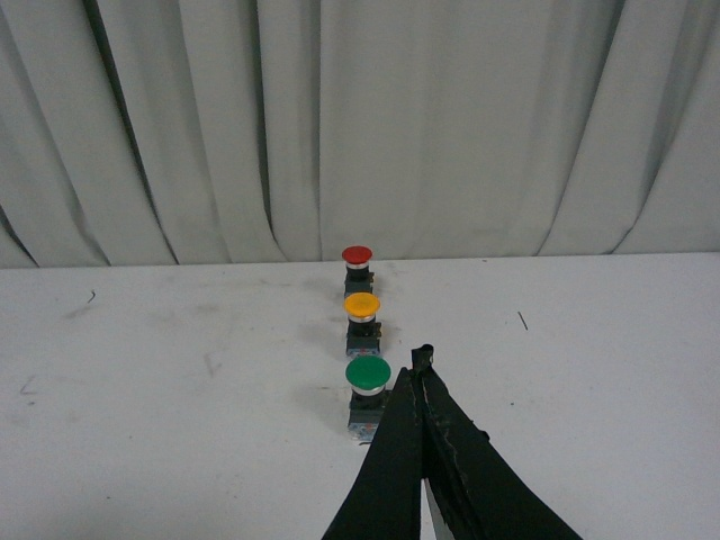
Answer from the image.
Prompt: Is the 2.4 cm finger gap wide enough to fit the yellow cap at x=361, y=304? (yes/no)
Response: no

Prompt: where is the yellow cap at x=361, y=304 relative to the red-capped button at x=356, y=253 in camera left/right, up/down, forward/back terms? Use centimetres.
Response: right: 0.7 cm, down: 5.7 cm, back: 9.8 cm

